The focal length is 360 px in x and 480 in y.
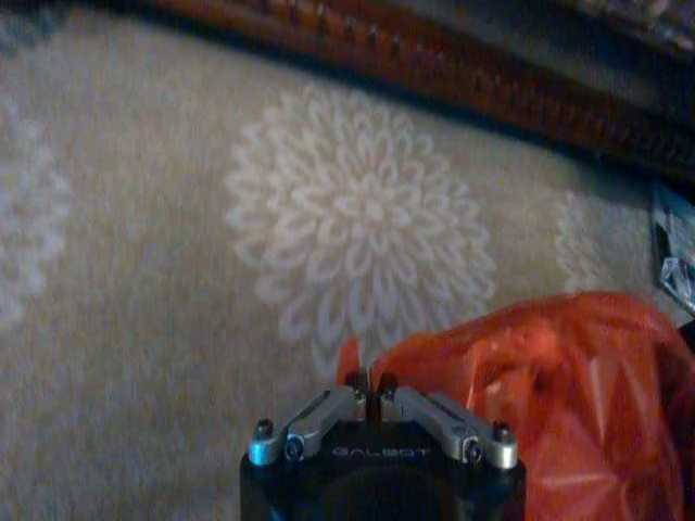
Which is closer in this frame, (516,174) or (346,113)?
(346,113)

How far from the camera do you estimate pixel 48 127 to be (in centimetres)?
42.6

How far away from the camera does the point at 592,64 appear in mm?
630

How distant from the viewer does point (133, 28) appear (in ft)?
1.77

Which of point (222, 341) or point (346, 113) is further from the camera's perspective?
point (346, 113)

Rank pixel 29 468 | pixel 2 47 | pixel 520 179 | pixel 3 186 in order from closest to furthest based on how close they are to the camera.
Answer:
pixel 29 468 → pixel 3 186 → pixel 2 47 → pixel 520 179

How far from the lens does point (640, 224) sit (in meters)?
0.86

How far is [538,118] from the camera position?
67.3 cm

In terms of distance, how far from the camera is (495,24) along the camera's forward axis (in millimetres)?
561

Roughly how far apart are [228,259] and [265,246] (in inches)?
1.94

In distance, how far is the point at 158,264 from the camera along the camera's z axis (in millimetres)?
404

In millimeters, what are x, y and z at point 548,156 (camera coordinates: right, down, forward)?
(465, -192, 838)

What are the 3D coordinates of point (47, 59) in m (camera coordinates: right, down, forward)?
(-0.404, -0.203, 0.465)

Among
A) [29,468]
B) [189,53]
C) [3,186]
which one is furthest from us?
[189,53]

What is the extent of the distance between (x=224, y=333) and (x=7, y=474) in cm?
19.0

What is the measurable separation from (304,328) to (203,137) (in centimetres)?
25.8

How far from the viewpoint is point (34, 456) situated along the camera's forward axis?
299 mm

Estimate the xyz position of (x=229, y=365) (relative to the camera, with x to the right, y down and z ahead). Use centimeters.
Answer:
(-13.5, 8.3, 38.6)

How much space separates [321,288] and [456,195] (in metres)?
0.32

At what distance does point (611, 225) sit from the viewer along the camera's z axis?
0.81 metres

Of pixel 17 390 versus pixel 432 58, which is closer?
pixel 17 390

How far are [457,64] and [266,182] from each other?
0.35 metres

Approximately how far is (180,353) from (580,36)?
0.70m
